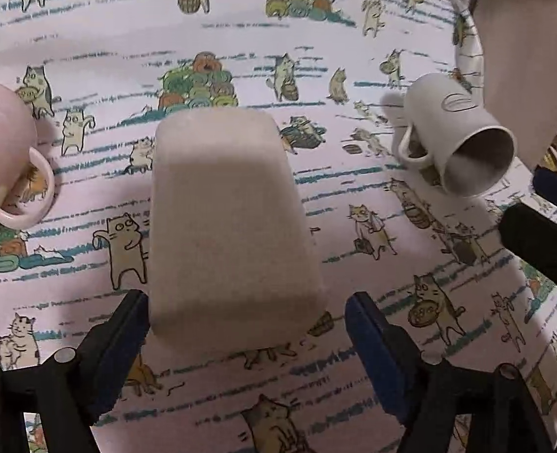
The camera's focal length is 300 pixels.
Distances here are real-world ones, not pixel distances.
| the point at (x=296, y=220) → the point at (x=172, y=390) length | 0.097 m |
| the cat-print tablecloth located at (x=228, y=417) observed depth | 0.119 m |
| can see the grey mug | yes |
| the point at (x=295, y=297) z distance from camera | 0.105 m |
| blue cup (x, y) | blue cup not found |
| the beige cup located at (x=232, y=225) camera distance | 0.113 m |
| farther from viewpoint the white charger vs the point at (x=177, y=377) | not found |
